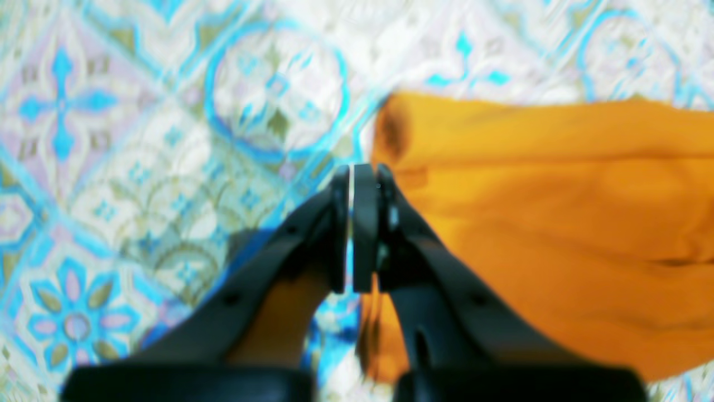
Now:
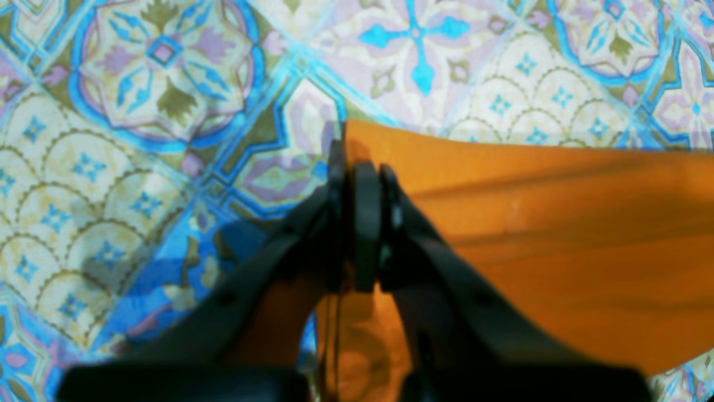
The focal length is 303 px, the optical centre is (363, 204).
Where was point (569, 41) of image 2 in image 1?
[594, 92]
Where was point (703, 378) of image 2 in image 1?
[699, 388]
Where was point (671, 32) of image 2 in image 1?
[683, 88]
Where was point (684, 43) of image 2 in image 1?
[693, 98]
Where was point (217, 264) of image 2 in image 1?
hidden
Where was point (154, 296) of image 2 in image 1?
hidden
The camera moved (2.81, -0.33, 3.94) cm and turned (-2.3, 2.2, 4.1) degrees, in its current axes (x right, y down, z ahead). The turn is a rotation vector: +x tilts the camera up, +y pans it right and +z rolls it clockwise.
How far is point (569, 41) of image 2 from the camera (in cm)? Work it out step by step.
In image 1: (594, 92)
Lens distortion: small
Without the rotation = (594, 92) rotated by (2.3, -2.2, -4.1) degrees = (571, 66)
Parallax in y = 66 - 41 = 25 px
Pixels from centre = 66 - 204 = -138 px
Depth = (focal length * move down - pixels from centre * move ahead) / parallax = (303 * (-0.33) - (-138) * 3.94) / 25 = (-99.99 - (-543.72)) / 25 = 443.73 / 25 = 17.7 cm
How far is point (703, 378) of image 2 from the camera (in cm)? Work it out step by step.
In image 1: (699, 388)
Lens distortion: too large to triangulate
Estimated depth ~ 19.4 cm
